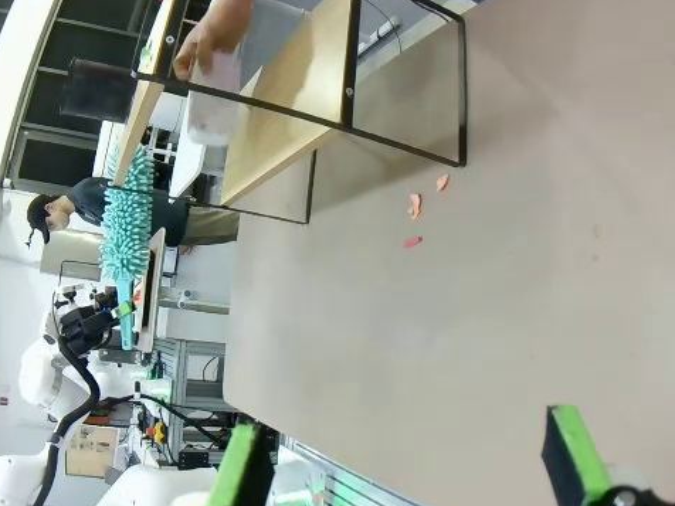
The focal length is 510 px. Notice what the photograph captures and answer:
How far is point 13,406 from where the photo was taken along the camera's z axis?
4.619 metres

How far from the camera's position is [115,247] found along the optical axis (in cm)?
92.9

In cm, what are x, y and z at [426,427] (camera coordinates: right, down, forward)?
(10.0, 19.6, 54.5)

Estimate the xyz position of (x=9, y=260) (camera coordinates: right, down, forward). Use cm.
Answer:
(-343.9, 3.4, 458.1)

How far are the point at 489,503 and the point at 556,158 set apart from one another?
0.339m

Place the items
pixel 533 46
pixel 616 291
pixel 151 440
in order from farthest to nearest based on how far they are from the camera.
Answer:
pixel 151 440, pixel 533 46, pixel 616 291

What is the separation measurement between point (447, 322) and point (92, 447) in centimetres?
306.5

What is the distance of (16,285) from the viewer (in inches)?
182.27

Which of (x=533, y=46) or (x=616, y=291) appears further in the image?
(x=533, y=46)

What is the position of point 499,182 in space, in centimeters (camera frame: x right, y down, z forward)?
(16.8, -7.5, 50.8)

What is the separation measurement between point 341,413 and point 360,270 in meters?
0.209

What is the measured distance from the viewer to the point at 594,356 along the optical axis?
0.377 meters

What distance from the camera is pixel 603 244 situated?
388mm

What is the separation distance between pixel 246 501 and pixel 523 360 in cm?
38.7

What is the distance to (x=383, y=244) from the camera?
0.684 meters

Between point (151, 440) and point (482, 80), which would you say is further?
point (151, 440)

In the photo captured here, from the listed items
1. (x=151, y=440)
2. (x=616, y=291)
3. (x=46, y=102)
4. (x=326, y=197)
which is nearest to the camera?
(x=616, y=291)

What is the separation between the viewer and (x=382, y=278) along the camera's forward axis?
2.218 feet

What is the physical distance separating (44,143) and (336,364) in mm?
5020

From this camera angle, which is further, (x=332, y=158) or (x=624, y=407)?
(x=332, y=158)

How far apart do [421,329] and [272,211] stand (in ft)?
1.855

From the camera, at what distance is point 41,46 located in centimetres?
421.2

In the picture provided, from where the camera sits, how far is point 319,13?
58.1 cm
